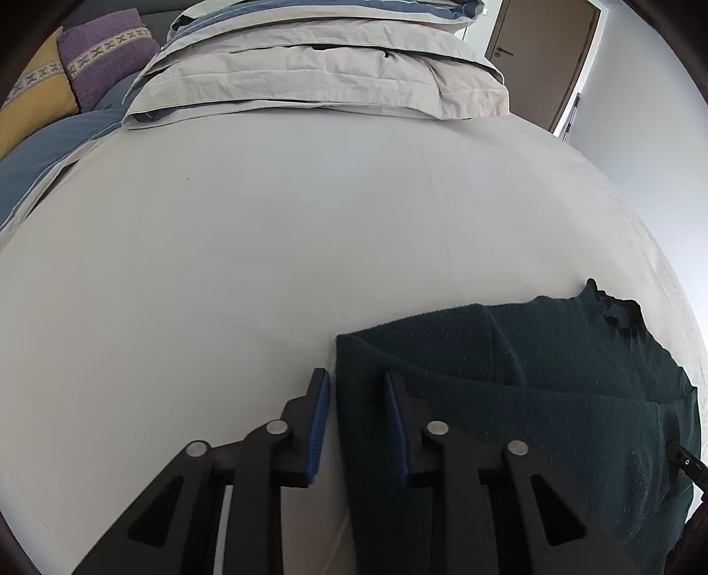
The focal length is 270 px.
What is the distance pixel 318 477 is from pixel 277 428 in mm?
42

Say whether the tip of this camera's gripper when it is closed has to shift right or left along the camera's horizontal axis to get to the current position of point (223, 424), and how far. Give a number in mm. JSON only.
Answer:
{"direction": "left", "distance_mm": 58}

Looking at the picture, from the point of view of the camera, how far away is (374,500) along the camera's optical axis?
0.090 metres

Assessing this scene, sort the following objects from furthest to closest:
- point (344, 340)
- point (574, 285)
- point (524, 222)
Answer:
1. point (524, 222)
2. point (574, 285)
3. point (344, 340)

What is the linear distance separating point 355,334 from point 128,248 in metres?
0.181

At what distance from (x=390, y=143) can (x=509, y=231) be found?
17.1cm

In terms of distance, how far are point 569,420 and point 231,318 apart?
0.201 meters

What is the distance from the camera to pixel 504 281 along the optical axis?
17.8 centimetres

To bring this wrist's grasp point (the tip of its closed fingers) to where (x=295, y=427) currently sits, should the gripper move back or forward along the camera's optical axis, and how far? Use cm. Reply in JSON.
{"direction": "back", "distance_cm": 5.2}

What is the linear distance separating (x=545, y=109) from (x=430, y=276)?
2597mm

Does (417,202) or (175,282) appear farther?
(417,202)

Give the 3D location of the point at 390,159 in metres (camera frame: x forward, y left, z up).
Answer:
(0.253, -0.037, 0.151)

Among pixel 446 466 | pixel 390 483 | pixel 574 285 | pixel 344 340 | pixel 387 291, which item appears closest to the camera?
pixel 446 466

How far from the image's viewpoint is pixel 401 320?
139mm

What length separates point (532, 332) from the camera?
148 millimetres

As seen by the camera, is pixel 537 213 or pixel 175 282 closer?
pixel 175 282

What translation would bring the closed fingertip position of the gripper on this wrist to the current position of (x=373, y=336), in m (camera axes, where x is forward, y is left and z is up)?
(0.002, -0.009, 0.019)

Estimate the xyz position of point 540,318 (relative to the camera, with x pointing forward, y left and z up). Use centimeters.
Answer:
(15.6, -12.8, -1.0)

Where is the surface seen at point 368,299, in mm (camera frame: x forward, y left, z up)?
(152, -7, 3)

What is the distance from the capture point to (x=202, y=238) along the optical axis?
0.161 meters

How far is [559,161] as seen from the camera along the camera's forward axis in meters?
0.457

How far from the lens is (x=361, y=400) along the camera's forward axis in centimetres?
11.3

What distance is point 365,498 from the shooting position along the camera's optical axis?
9.0 cm

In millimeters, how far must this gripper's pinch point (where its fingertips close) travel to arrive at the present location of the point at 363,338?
19

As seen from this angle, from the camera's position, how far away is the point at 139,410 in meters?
0.095

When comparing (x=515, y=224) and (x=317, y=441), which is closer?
(x=317, y=441)

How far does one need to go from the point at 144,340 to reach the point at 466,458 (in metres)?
0.158
